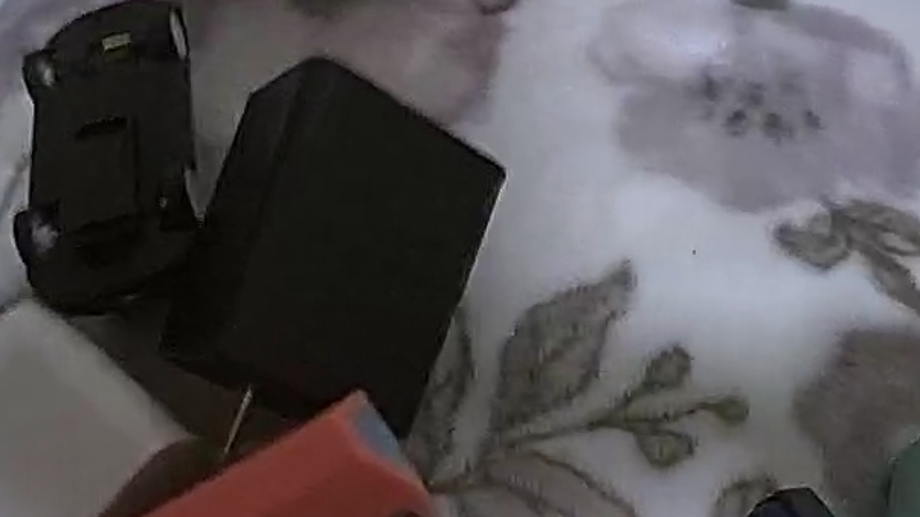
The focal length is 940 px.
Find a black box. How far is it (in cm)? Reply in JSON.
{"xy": [345, 217], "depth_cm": 14.6}
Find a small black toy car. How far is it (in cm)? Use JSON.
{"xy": [109, 223], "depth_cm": 16.4}
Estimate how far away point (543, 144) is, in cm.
18.6
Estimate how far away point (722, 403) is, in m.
0.15
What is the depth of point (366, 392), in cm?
14.4
